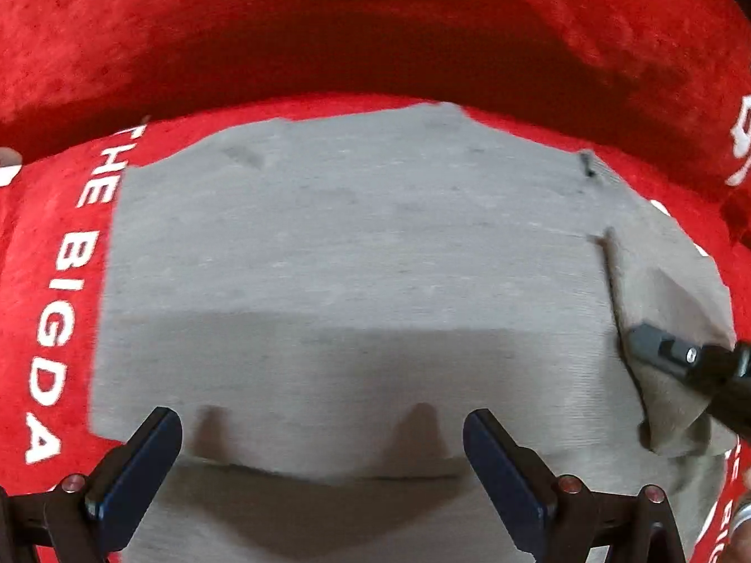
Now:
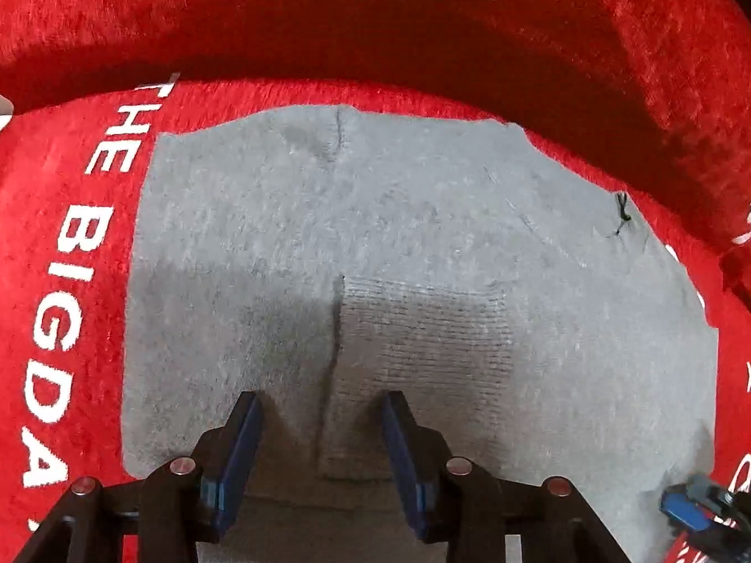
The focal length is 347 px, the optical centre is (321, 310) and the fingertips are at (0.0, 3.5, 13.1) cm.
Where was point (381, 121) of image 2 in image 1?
[310, 125]
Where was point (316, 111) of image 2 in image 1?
[251, 128]
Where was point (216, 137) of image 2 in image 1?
[170, 164]
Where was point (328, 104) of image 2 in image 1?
[265, 119]
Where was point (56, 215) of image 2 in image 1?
[56, 242]
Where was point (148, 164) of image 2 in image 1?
[120, 193]
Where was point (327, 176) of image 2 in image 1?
[257, 182]
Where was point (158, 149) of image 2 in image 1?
[127, 180]
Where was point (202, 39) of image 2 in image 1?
[154, 84]
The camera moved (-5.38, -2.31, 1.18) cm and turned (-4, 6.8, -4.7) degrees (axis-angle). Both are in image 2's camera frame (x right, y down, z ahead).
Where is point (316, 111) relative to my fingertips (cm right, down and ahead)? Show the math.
Match in image 1: (251, 128)
Lens distortion: too large to triangulate
Estimated depth ≈ 16.6 cm
Right of the camera ≈ -0.3 cm
Down from the camera ≈ -10.8 cm
Offset = (right, down, depth) − fingertips = (-0.3, -10.8, 16.6) − (0.0, 3.5, 13.1) = (-0.3, -14.3, 3.5) cm
Between the fingers? no
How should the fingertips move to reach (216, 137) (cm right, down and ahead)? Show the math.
Match in image 1: (170, 164)
Lens distortion: too large to triangulate
Estimated depth ≈ 16.1 cm
Right of the camera ≈ -5.6 cm
Down from the camera ≈ -9.2 cm
Offset = (right, down, depth) − fingertips = (-5.6, -9.2, 16.1) − (0.0, 3.5, 13.1) = (-5.6, -12.7, 3.0) cm
Between the fingers? no
